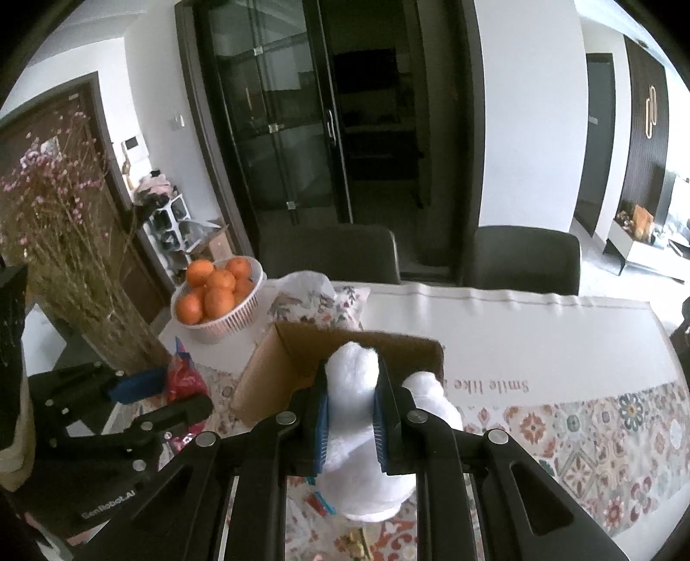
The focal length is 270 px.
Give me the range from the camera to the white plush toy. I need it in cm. around 9.5 cm
